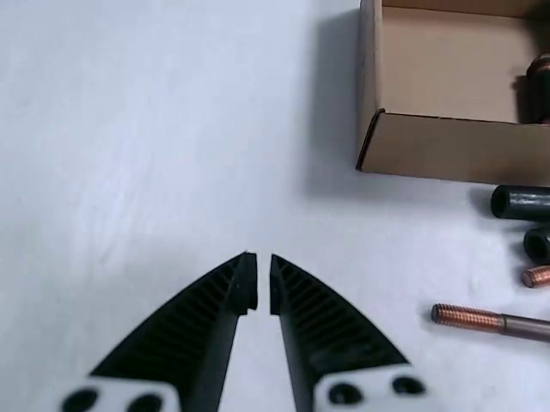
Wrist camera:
> Not the pixel distance, the real one: how far is the spot at pixel (379,108) from the spot at pixel (460,394)?
0.132 meters
> Say how far the spot at pixel (347,39) is from the spot at pixel (61,36).
0.209 meters
> i need the depth for the spot at pixel (480,184)
0.220 meters
> How far from the camera would you say the spot at pixel (510,50) is?
0.271 meters
